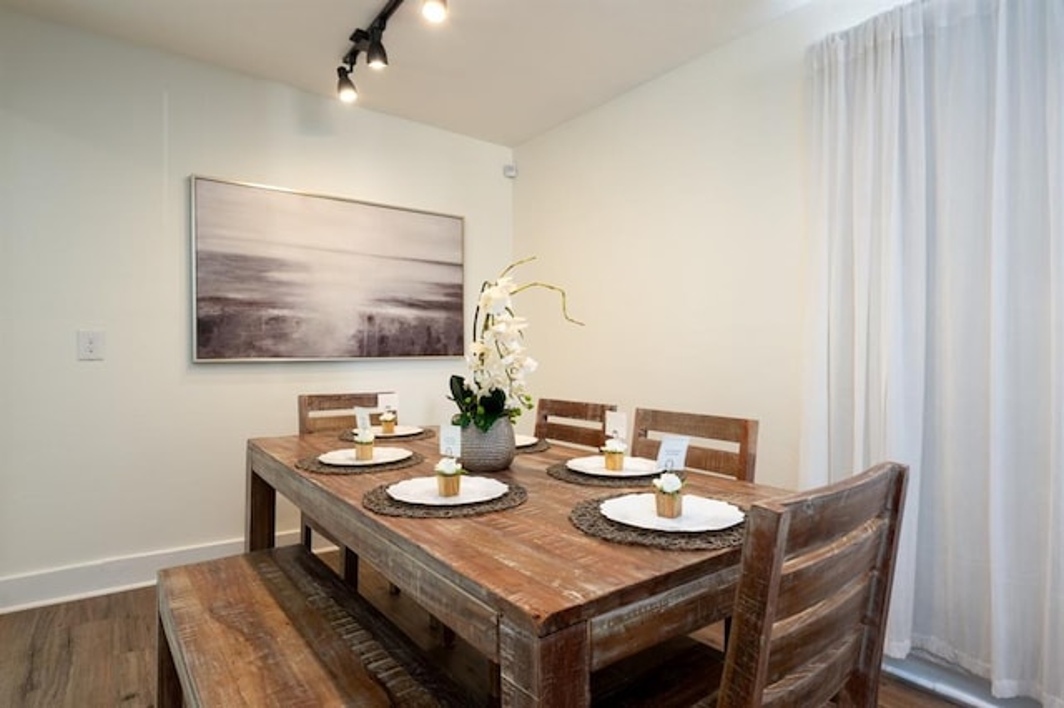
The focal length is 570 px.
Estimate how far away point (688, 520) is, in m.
1.15
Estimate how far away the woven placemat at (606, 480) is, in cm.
149.9
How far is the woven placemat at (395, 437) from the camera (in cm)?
217.3
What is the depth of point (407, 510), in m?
1.20
